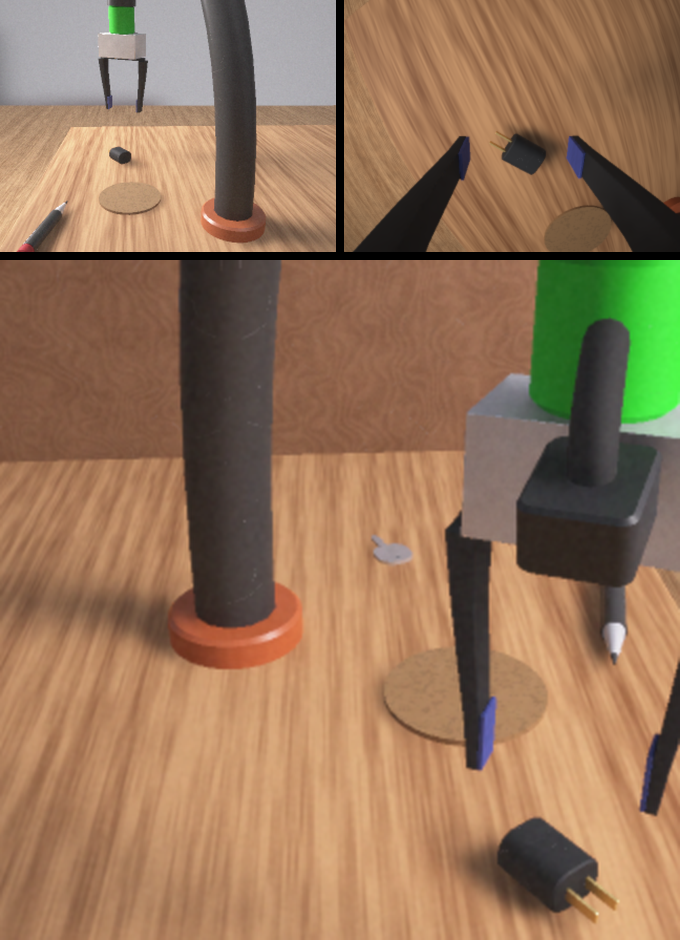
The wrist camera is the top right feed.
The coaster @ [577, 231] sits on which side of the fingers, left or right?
right

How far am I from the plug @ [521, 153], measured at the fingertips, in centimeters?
8.1 cm

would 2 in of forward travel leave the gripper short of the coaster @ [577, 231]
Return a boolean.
true

